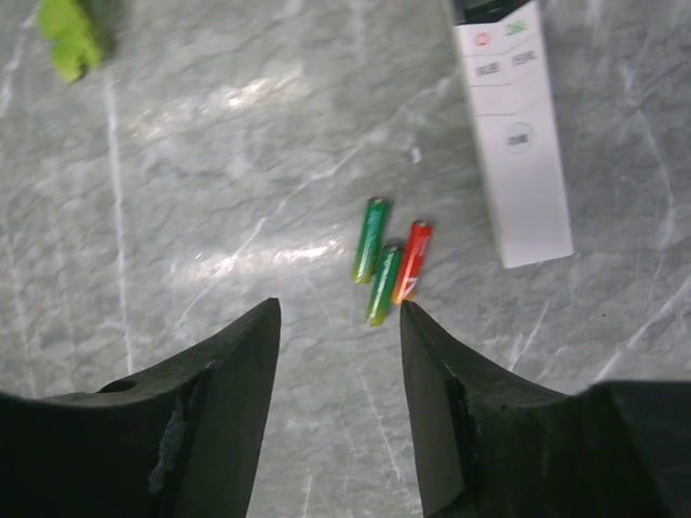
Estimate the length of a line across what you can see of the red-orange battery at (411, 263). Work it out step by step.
Actual span ≈ 4.3 cm
Edges: (400, 302), (423, 222)
Apparent span = √((423 - 400)² + (302 - 222)²) = 83 px
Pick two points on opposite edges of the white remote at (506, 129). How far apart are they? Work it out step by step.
Actual span ≈ 3.0 cm
Edges: (475, 134), (555, 123)
Apparent span = √((555 - 475)² + (134 - 123)²) = 81 px
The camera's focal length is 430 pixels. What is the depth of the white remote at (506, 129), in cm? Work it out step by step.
Depth = focal length · actual span / apparent span = 430 · 3.0 / 81 = 15.9 cm
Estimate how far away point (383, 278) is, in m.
0.213
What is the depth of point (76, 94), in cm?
21.2
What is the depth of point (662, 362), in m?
0.216
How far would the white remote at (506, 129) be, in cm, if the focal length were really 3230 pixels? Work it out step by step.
Depth = focal length · actual span / apparent span = 3230 · 3.0 / 81 = 119.6 cm
